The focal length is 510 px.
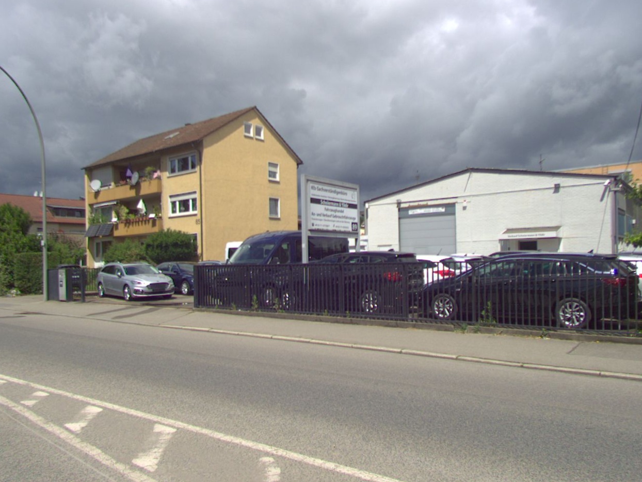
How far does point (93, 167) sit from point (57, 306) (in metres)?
24.2

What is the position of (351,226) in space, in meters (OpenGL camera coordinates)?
(0.91, 0.43, -15.55)

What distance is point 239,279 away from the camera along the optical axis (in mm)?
14880

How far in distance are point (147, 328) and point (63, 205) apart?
63587mm

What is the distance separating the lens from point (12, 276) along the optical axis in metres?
24.5

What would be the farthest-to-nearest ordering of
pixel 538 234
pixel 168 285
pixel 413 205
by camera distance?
pixel 413 205
pixel 538 234
pixel 168 285

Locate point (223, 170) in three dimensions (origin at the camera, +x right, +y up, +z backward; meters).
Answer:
(-6.63, 4.64, -34.87)

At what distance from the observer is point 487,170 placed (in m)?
31.2

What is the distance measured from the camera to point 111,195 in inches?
1553

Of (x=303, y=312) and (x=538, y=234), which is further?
(x=538, y=234)

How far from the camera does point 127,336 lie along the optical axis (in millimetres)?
11078

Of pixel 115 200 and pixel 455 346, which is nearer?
pixel 455 346

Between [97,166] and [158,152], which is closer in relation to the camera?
[158,152]

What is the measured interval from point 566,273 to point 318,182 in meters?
6.70

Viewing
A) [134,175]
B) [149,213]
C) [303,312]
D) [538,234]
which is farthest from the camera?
[149,213]

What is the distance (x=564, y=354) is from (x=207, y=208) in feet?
92.1

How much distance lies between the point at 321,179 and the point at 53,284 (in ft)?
43.5

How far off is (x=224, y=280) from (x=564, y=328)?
918 cm

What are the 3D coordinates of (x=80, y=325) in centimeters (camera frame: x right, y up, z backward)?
(-638, -217, -1335)

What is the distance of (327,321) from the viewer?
12.3 metres

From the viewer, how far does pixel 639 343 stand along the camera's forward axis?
28.7 ft

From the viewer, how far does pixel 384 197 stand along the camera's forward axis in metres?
35.4

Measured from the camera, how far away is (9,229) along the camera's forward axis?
81.1 feet
